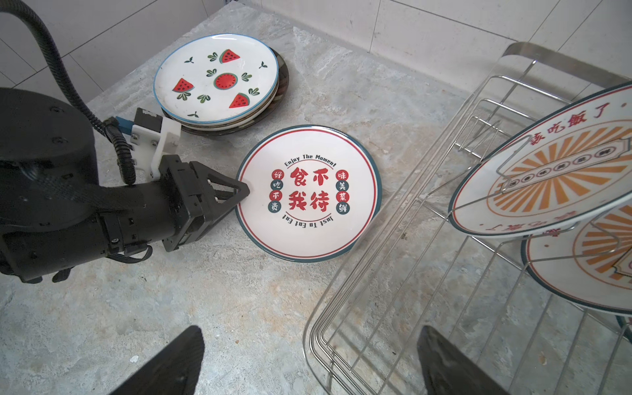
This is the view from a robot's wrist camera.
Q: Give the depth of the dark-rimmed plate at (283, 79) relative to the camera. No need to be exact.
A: Approximately 38 centimeters
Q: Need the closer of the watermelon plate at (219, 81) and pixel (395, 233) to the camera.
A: Pixel (395, 233)
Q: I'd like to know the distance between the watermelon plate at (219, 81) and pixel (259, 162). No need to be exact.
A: Approximately 17 centimeters
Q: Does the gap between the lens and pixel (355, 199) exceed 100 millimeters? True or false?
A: True
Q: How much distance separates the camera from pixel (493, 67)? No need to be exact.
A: Approximately 36 centimeters
